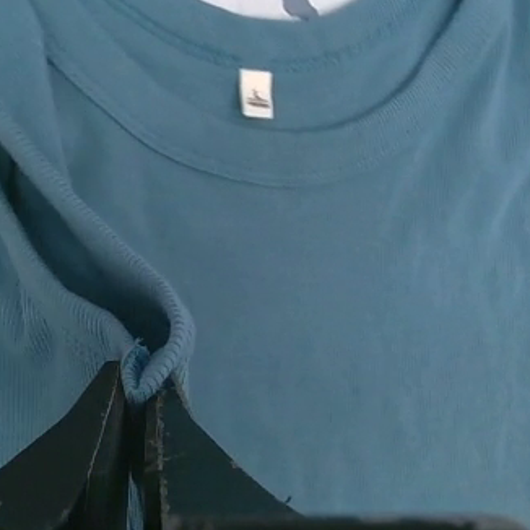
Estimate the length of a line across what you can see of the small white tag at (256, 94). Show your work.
Physical size ≈ 1.6 cm
Edge pixels: (256, 70), (256, 117)
Size in the image = 117 - 70 = 47 px
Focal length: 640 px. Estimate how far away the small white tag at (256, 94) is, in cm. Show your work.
Depth = focal length · physical size / size in the image = 640 · 1.6 / 47 = 21.8 cm
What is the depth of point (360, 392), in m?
0.25
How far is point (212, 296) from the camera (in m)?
0.22
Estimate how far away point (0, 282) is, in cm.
19.4
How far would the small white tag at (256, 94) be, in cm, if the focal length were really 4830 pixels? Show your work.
Depth = focal length · physical size / size in the image = 4830 · 1.6 / 47 = 164.4 cm
